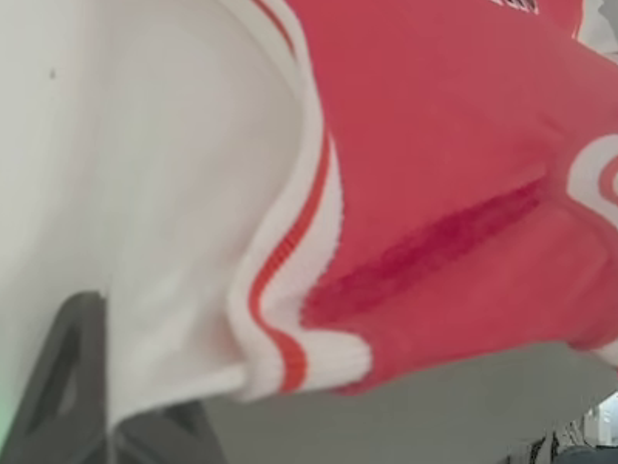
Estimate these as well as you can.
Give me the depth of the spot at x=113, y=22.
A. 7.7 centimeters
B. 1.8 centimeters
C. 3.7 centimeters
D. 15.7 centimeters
D. 15.7 centimeters
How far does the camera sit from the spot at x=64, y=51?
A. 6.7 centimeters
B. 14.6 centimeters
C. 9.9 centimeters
B. 14.6 centimeters
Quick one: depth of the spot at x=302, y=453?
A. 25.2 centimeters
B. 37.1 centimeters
A. 25.2 centimeters
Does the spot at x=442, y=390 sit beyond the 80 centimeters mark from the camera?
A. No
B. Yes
A. No
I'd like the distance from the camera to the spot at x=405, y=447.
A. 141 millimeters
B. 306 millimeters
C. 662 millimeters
B. 306 millimeters
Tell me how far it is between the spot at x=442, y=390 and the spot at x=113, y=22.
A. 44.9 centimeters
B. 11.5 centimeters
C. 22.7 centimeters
C. 22.7 centimeters
